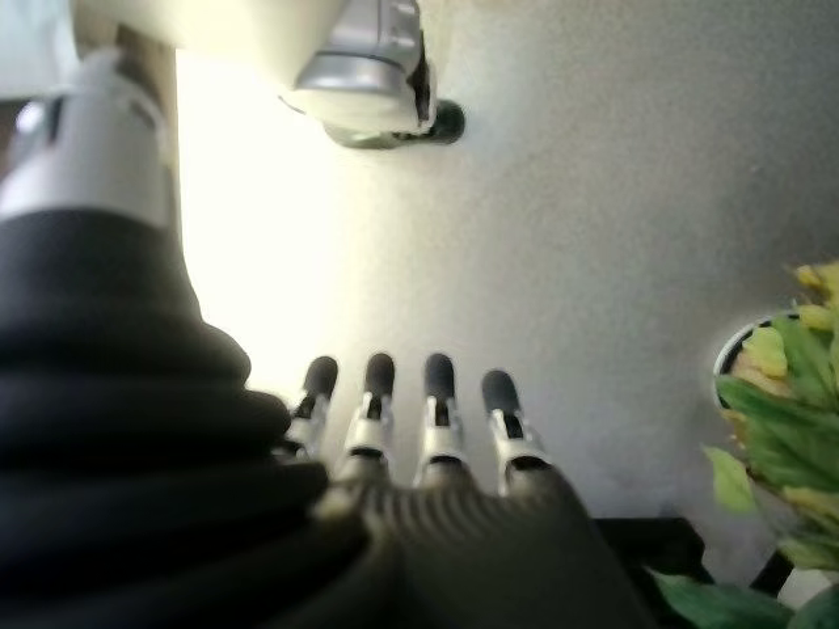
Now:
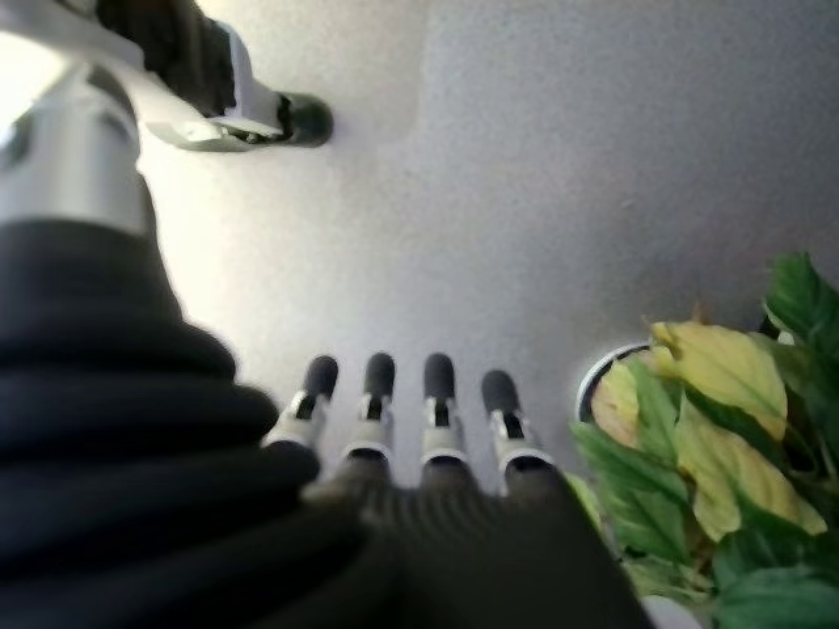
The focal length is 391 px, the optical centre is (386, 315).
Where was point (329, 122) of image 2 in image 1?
[463, 119]
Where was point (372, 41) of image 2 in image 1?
[501, 47]
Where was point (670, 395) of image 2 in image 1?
[820, 338]
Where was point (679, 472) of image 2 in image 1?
[835, 408]
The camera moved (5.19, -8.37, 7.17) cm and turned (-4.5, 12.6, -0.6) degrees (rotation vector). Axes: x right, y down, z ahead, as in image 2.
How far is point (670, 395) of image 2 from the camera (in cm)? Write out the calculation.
In image 1: (820, 338)
Lens distortion: too large to triangulate
Depth ~ 38.5 cm
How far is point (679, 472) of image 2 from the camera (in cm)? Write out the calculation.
In image 1: (835, 408)
Lens distortion: too large to triangulate
Depth ~ 35.0 cm
